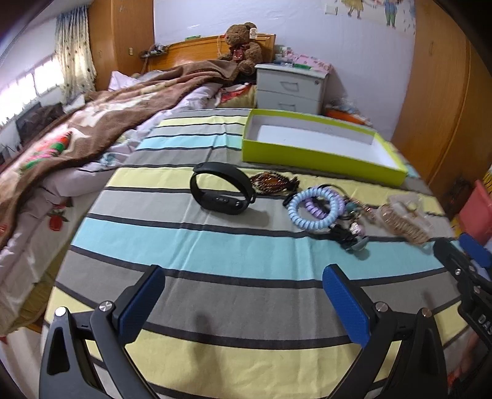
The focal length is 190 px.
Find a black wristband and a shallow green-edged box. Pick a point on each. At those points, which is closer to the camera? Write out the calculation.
Black wristband: at (223, 204), depth ≈ 19.2 cm
Shallow green-edged box: at (279, 137), depth ≈ 30.8 cm
Compare the depths: 19.2 < 30.8
Closer to the camera: black wristband
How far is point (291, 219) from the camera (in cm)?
18.9
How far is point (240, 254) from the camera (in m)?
0.164
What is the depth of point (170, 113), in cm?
55.7
